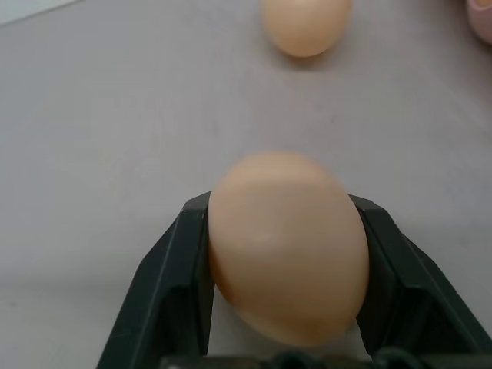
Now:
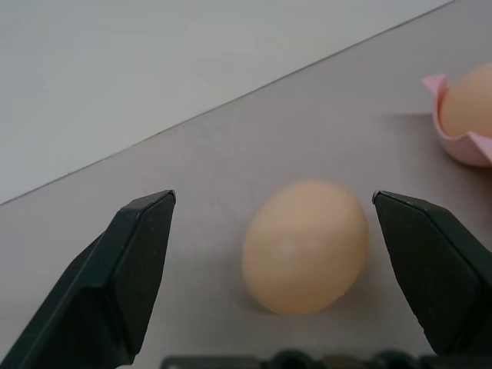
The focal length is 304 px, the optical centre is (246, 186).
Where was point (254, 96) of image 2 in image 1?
out of view
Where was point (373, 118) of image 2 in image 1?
out of view
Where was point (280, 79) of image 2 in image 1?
out of view
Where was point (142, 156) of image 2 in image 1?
out of view
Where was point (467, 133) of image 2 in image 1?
out of view
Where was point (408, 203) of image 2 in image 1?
on the gripper
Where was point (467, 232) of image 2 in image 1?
on the gripper
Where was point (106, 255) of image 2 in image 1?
on the gripper
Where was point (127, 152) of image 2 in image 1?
out of view
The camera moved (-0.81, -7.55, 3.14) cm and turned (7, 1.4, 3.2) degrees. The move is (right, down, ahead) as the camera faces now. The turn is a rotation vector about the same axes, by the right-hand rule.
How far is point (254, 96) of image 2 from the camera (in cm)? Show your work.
In image 1: out of view, so can't triangulate
Estimated depth: about 17.7 cm
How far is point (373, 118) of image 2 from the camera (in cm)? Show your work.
In image 1: out of view, so can't triangulate
Estimated depth: about 15.9 cm
